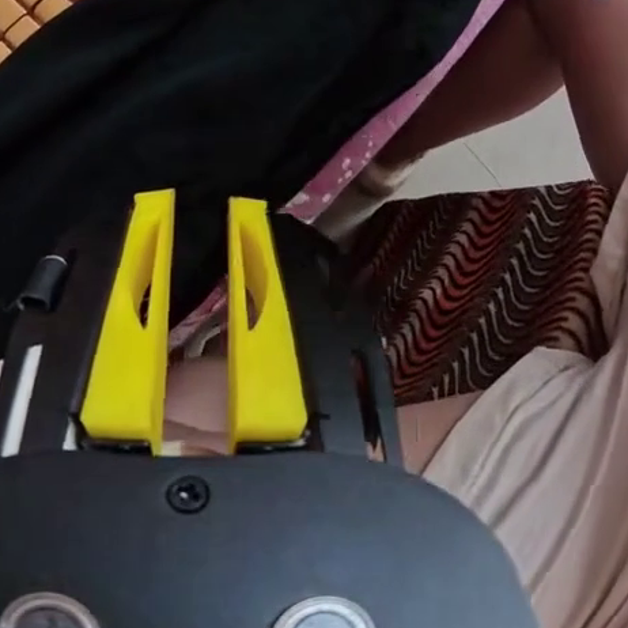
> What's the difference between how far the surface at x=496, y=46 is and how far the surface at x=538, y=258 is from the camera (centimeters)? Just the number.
7.0
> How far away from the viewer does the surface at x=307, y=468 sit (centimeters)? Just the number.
6.1
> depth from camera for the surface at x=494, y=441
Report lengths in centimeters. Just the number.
20.9
